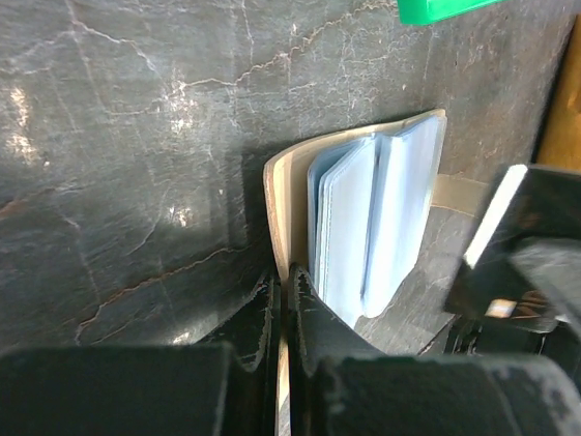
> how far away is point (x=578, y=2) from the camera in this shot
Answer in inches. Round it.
19
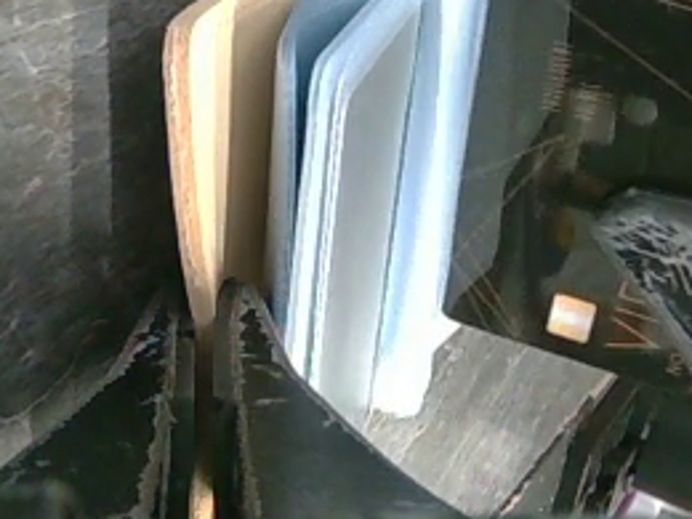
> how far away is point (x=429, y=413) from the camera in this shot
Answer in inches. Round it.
11
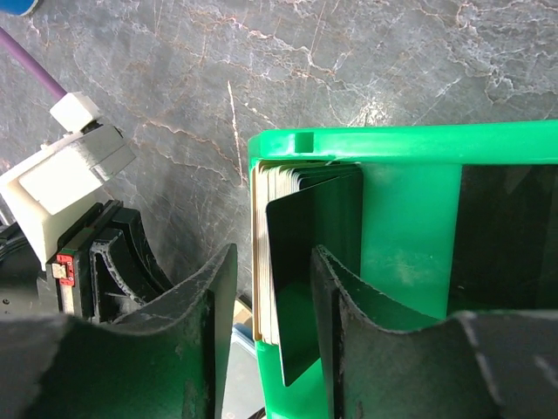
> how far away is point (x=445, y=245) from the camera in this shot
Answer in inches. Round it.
6
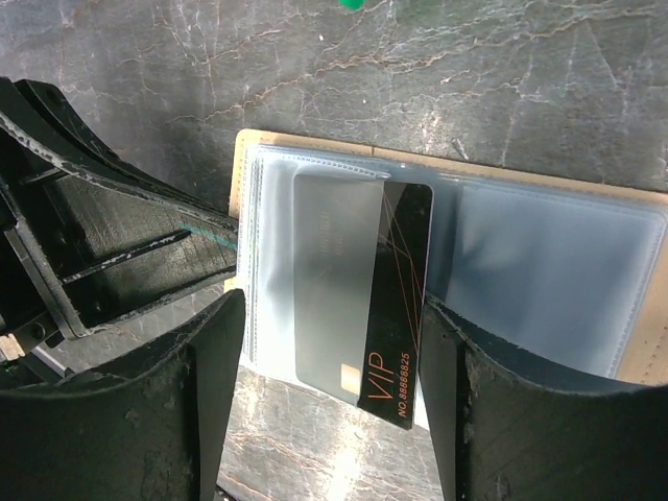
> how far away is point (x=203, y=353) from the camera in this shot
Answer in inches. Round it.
4
